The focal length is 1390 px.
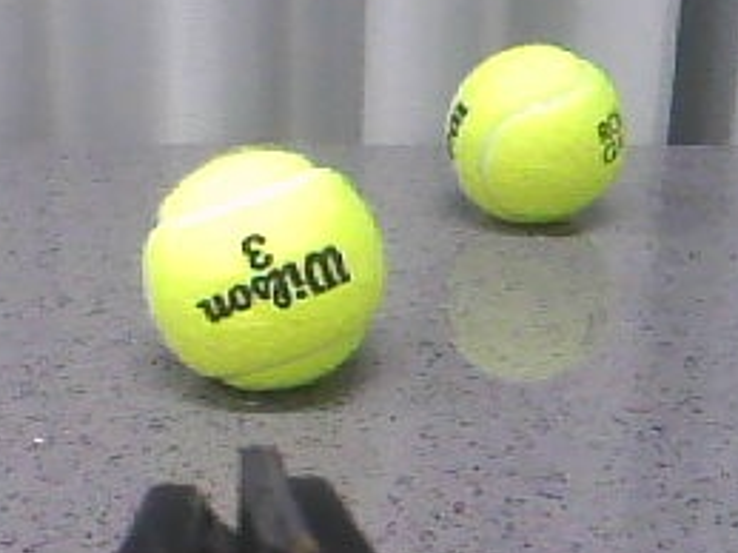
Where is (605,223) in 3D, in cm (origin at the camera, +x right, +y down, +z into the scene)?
(9.2, -2.1, 56.0)

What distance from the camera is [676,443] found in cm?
37.8

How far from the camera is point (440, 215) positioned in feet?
1.870

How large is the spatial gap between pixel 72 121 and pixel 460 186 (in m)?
0.220

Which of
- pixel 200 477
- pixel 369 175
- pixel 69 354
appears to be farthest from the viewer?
pixel 369 175

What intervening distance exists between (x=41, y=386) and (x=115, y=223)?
0.536 feet

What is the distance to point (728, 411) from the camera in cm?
39.8

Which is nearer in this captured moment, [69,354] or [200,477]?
[200,477]

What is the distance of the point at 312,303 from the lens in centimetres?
37.5

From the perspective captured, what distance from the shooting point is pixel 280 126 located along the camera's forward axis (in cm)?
69.2

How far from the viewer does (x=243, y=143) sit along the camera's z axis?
682mm

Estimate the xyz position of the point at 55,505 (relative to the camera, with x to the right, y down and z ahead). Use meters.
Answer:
(-0.076, 0.056, 0.335)

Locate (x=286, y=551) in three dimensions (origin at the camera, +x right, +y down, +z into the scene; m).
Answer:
(-0.006, 0.020, 0.104)

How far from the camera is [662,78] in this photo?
2.223 ft

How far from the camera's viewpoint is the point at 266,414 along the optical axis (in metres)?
0.387

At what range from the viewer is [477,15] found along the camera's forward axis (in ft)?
2.207

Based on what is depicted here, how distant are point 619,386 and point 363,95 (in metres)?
0.297

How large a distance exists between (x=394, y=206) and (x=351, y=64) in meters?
0.117

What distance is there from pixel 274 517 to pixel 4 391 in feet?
0.991

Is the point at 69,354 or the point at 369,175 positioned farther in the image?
the point at 369,175

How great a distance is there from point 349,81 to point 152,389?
30.7cm

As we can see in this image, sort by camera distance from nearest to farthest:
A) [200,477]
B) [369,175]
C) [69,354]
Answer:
[200,477], [69,354], [369,175]
